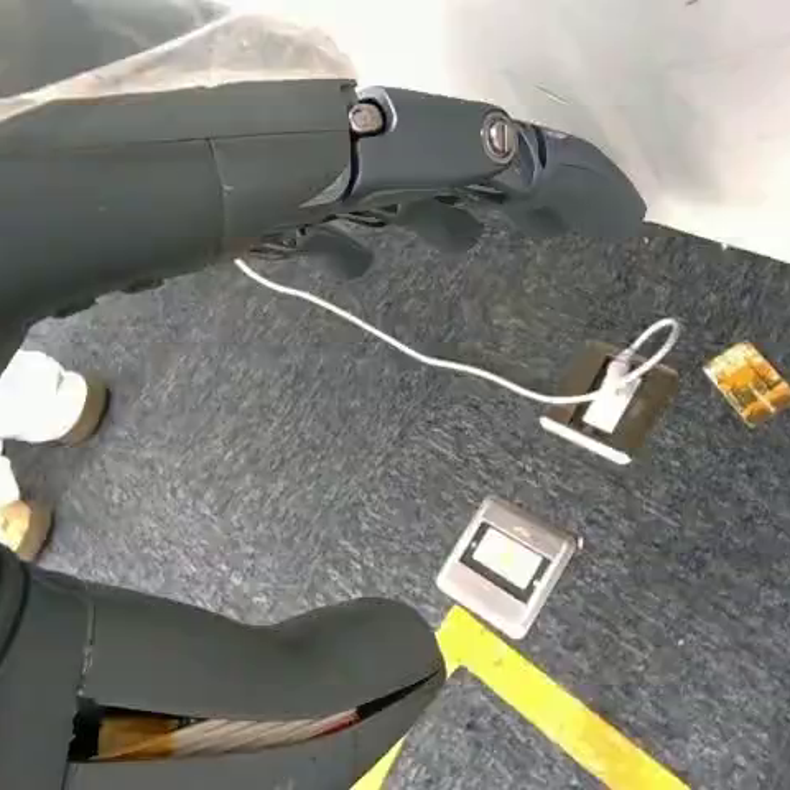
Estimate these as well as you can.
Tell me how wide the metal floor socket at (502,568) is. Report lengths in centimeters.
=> Roughly 9.9 centimeters.
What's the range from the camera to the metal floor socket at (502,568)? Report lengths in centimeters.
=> Roughly 65.5 centimeters.
